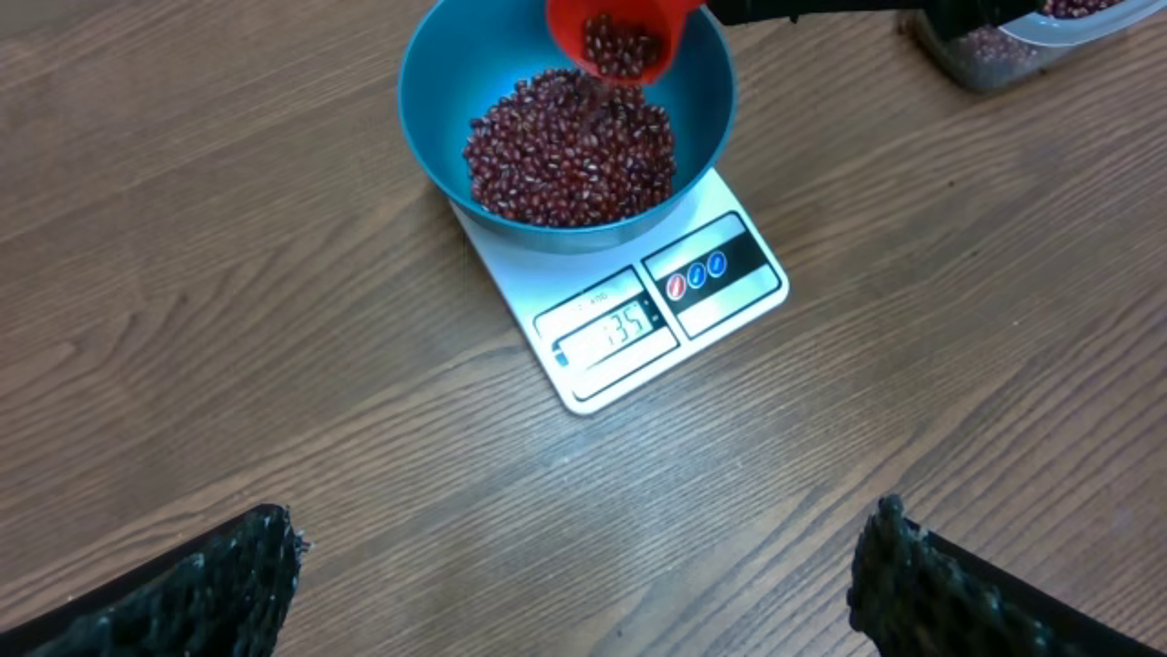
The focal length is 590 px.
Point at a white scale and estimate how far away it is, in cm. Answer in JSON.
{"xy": [622, 309], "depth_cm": 34.6}
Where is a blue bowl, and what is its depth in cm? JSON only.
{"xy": [480, 48], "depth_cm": 34.0}
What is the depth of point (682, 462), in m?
0.338
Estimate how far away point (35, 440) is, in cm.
34.0
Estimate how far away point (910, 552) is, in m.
0.084
